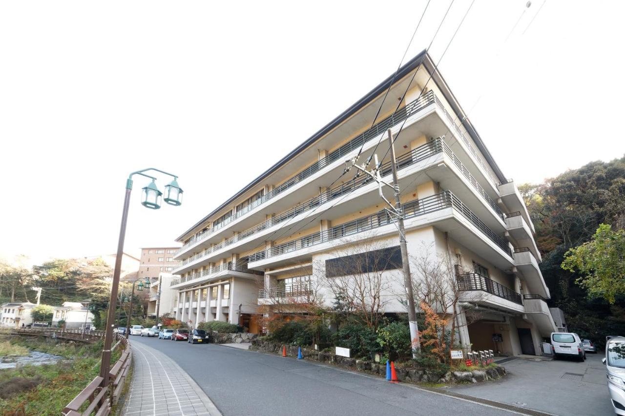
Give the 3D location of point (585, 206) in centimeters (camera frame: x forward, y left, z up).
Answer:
(2734, -2505, 13)

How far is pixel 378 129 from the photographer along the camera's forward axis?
18.0m

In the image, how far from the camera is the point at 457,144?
17031mm

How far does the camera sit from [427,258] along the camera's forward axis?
46.5 ft

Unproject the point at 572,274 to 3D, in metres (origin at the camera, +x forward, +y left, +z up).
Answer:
(27.77, -24.20, -6.19)

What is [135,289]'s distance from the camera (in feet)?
205

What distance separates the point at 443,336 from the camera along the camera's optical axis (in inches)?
431

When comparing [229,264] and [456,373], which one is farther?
[229,264]

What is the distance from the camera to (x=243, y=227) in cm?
3319

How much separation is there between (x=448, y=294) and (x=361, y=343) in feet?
14.3

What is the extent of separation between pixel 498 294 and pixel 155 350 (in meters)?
23.4

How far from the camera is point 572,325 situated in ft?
86.8

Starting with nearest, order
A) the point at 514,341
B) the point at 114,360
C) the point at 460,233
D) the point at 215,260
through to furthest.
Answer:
the point at 114,360
the point at 460,233
the point at 514,341
the point at 215,260

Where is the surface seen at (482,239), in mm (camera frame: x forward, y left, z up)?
(16672, -9502, -1750)

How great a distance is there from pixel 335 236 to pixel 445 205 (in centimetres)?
780

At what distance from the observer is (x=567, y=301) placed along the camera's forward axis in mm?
27922

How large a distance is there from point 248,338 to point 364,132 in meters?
20.9

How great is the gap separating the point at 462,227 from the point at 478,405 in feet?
28.9

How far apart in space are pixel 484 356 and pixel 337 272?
808 centimetres

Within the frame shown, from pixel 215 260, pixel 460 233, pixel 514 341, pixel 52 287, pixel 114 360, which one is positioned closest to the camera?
pixel 114 360

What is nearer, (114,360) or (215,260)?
(114,360)

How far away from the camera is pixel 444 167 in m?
14.5

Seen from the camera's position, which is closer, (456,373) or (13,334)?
(456,373)
